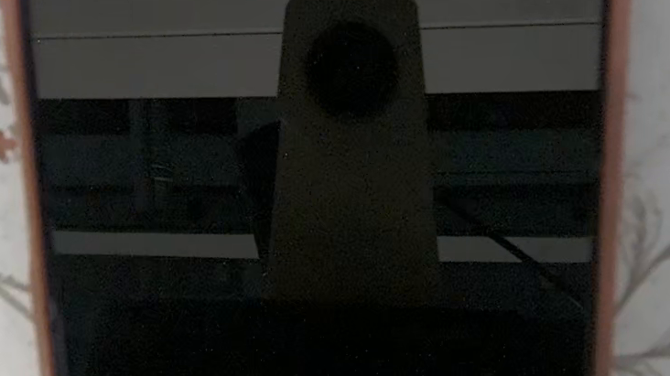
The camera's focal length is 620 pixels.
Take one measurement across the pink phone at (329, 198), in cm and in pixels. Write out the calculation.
Actual span ≈ 8.2 cm
Edge pixels: (27, 198), (618, 198)
Span in the image = 618 − 27 = 591 px
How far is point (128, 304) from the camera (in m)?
0.09
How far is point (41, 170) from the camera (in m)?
0.09
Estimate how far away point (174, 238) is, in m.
0.09
